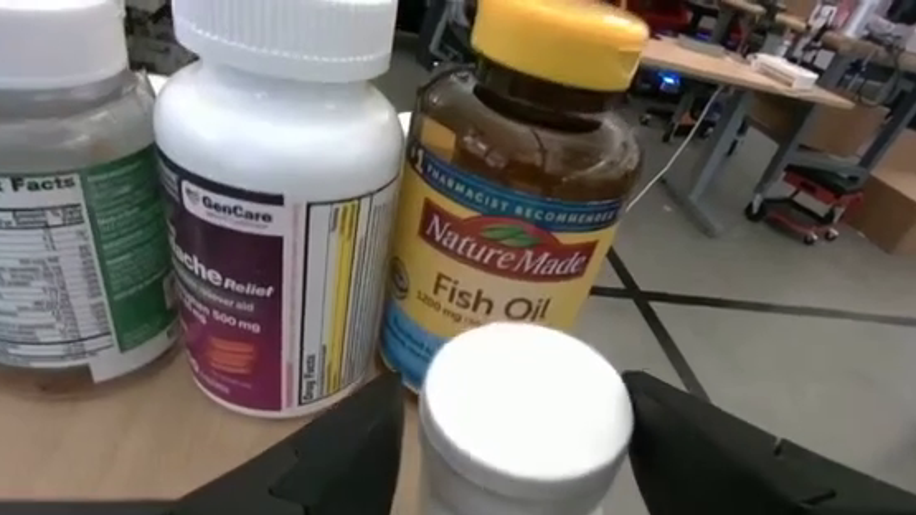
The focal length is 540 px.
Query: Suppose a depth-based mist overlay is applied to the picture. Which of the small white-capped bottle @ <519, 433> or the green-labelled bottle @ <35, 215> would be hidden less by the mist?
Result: the small white-capped bottle
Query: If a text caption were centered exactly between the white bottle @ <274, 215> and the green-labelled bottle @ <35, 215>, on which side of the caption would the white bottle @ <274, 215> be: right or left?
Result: right
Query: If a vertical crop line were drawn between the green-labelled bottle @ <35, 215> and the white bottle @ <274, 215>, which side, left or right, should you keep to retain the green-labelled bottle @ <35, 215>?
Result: left
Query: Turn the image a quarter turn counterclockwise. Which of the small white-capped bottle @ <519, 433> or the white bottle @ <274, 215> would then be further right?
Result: the small white-capped bottle
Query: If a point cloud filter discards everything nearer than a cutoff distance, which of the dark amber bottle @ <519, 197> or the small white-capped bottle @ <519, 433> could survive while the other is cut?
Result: the dark amber bottle
